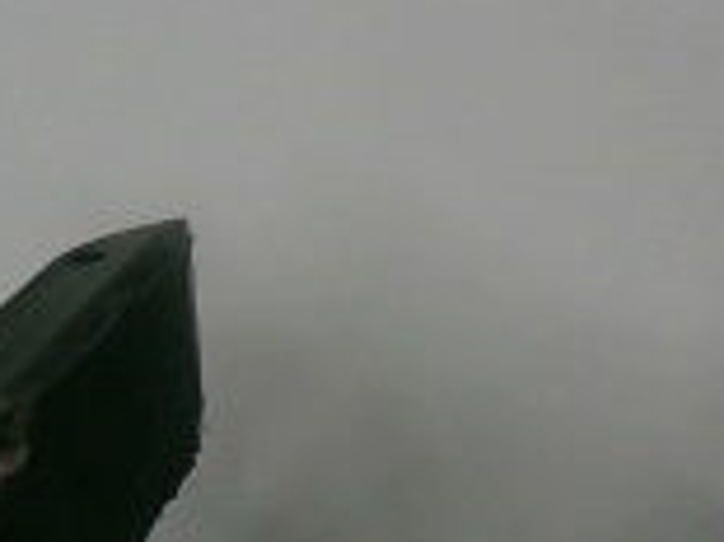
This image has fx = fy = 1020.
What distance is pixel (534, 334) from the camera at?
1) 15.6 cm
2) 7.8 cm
1
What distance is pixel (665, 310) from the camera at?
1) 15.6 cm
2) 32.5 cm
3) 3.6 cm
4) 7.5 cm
1
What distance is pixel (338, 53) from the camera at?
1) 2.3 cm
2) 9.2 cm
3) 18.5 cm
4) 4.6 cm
3
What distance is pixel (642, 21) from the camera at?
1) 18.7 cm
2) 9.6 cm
1
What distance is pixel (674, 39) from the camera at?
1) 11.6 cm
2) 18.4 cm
2
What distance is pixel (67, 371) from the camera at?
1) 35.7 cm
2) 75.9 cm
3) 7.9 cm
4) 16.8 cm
3
